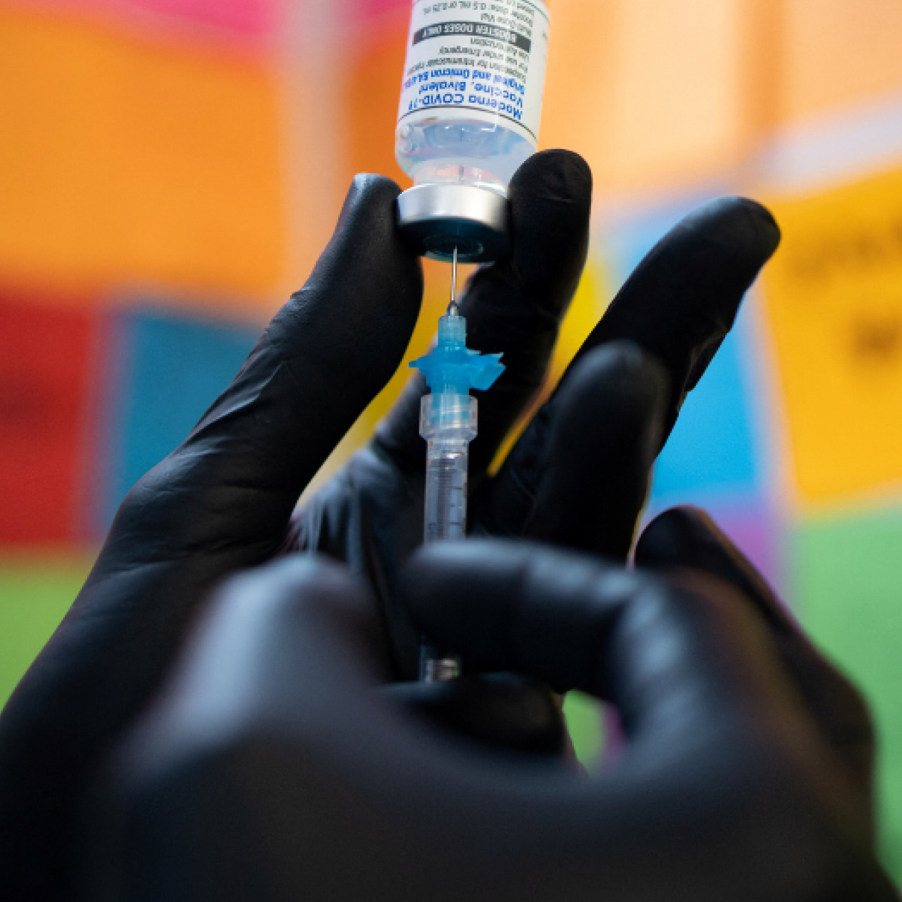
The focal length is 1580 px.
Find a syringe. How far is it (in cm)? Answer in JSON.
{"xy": [448, 441], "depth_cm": 24.8}
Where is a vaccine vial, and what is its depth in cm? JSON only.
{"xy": [468, 105], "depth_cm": 24.5}
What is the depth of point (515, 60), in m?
0.248
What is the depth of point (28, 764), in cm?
23.9
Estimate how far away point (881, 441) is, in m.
0.361
